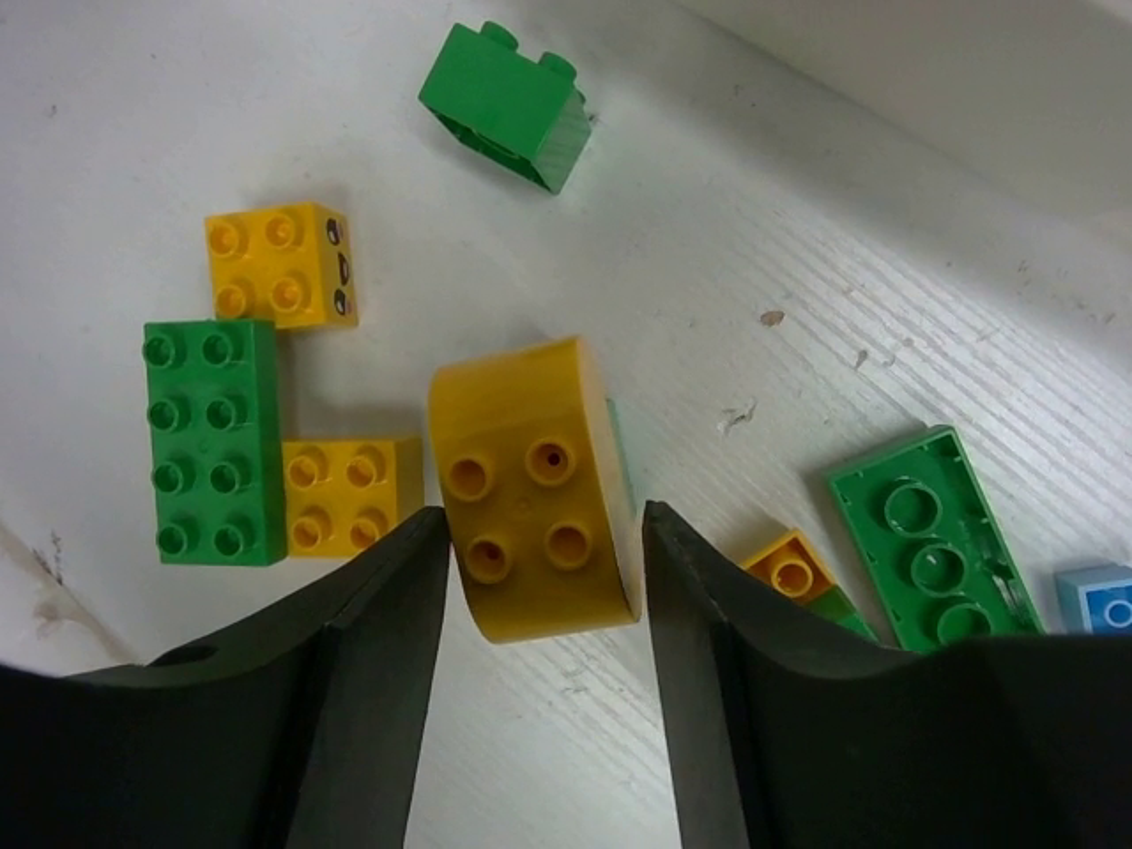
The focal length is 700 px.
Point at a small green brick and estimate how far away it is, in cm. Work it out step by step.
Location: (508, 98)
Opposite edges: (437, 58), (586, 142)
Size in pixels = sqrt((586 - 437)^2 + (142 - 58)^2) = 171 px
Real size ≈ 4.1 cm
Depth = focal length * real size / size in pixels = 700 * 4.1 / 171 = 16.8 cm
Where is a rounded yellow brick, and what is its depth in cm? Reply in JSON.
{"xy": [531, 469], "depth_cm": 13.3}
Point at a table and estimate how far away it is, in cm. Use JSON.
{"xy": [743, 266], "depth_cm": 18.0}
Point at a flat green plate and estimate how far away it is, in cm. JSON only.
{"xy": [929, 540], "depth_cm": 17.0}
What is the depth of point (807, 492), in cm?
18.2
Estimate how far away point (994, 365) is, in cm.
17.2
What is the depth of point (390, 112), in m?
0.191
